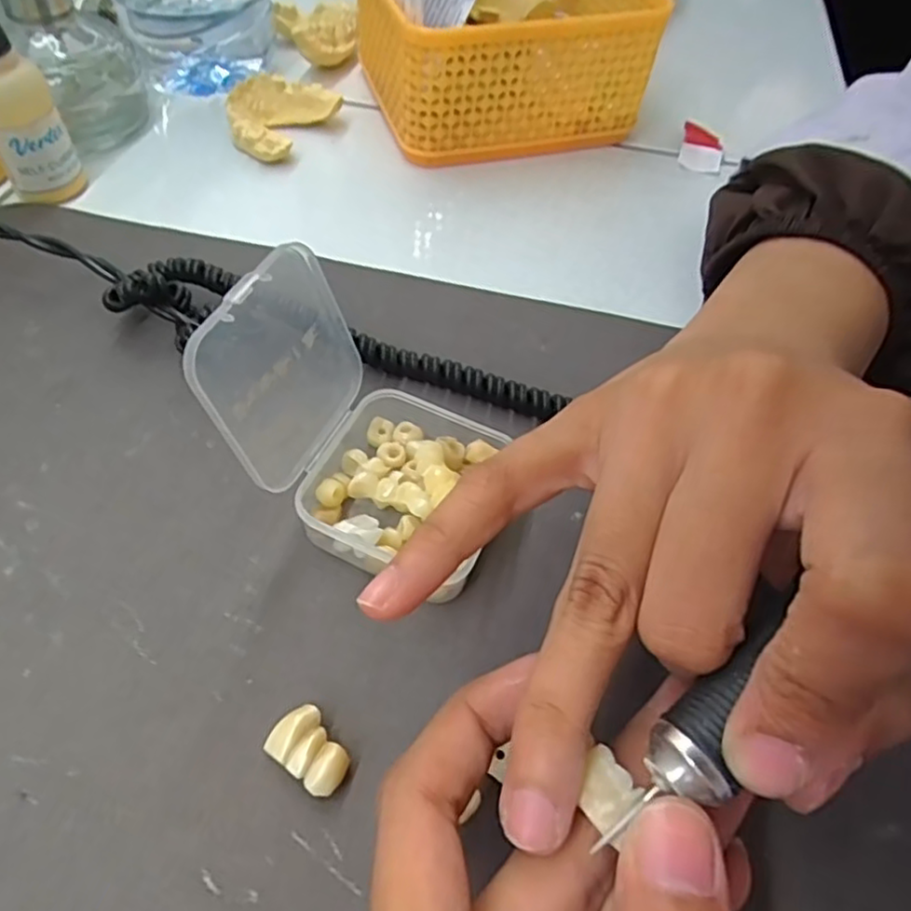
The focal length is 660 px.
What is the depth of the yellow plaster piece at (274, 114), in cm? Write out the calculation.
Opposite edges: (225, 103), (342, 103)
Physical span ≈ 6.1 cm
Span in the image = 342 − 225 = 117 px
Distance from the camera = focal length × physical span / span in the image = 660 × 6.1 / 117 = 34.4 cm
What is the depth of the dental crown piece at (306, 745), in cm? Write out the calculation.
Opposite edges: (277, 721), (344, 781)
Physical span ≈ 2.2 cm
Span in the image = √((344 − 277)² + (781 − 721)²) = 90 px
Distance from the camera = focal length × physical span / span in the image = 660 × 2.2 / 90 = 16.1 cm
